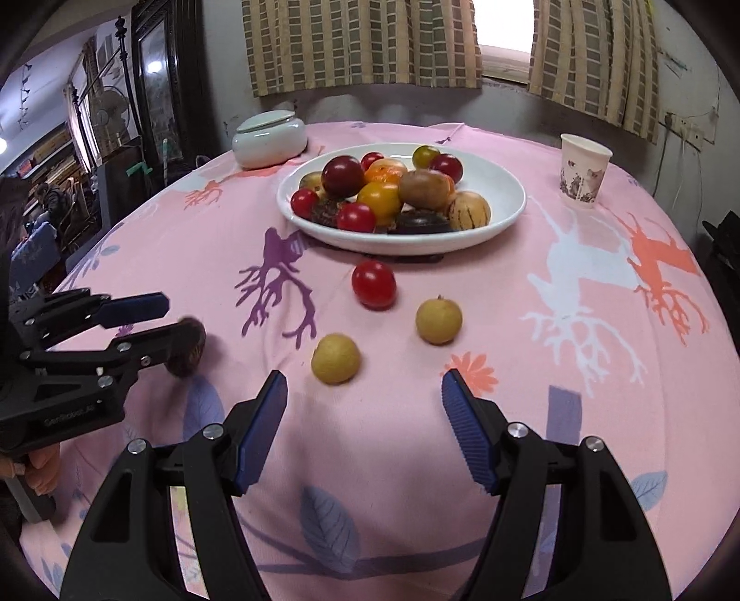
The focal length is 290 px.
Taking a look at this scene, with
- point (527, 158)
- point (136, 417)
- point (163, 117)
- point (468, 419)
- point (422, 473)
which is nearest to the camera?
point (468, 419)

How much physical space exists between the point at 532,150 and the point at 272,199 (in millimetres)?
444

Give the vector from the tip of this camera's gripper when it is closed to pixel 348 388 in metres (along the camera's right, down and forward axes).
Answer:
(-0.011, 0.011, 0.022)

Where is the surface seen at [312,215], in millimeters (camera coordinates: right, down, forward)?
(-47, -75, 236)

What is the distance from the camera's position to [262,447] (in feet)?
0.270

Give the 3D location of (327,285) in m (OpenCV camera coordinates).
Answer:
(-0.029, -0.012, 0.209)

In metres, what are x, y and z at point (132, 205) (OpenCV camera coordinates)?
(-1.431, -0.591, 1.229)

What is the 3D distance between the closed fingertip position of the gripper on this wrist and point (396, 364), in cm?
3.5

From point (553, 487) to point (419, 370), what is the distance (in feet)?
0.338

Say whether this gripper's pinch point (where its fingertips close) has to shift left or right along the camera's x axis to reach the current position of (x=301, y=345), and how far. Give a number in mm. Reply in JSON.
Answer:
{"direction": "left", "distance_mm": 41}

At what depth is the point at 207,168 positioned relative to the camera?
457mm

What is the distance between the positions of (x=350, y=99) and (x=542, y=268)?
3.445 feet

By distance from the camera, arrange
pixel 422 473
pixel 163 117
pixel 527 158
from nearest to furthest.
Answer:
pixel 422 473 < pixel 527 158 < pixel 163 117

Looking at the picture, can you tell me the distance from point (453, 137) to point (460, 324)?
417mm

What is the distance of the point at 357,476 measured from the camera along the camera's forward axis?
11.7 cm

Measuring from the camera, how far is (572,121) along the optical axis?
0.613 meters

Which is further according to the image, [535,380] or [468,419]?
[535,380]

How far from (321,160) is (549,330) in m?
0.317

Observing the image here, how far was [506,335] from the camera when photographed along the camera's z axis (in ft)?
0.538

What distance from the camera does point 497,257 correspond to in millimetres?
216

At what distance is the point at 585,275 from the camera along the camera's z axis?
18.8 cm

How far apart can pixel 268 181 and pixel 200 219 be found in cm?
11.1

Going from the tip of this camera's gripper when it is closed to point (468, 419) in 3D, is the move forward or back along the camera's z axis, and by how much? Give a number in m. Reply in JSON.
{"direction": "back", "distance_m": 0.041}

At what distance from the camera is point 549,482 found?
5.9cm

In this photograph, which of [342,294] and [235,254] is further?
[235,254]

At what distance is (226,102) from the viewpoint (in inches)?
42.00

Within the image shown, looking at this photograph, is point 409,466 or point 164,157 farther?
point 164,157
